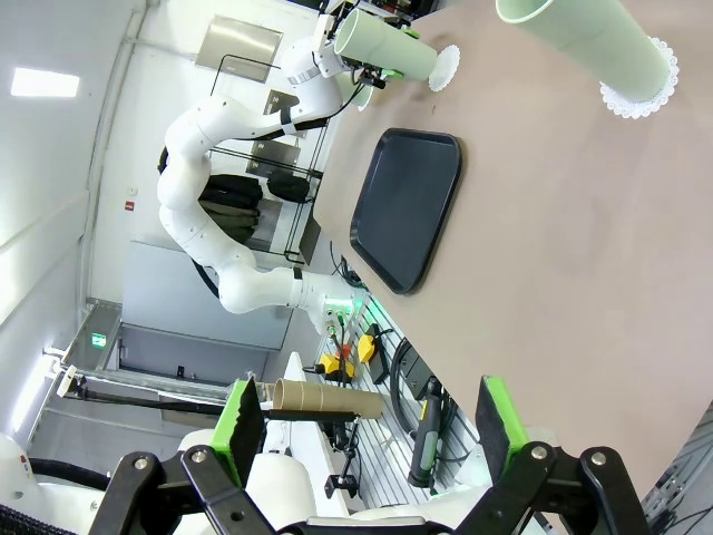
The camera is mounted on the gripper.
In camera coordinates, the surface at (x=84, y=235) has a depth of 3.86 m.
Of the surface at (x=29, y=258) and the surface at (x=301, y=249), the one sitting further away is the surface at (x=301, y=249).
The depth at the surface at (x=94, y=16) is 2.39 m.
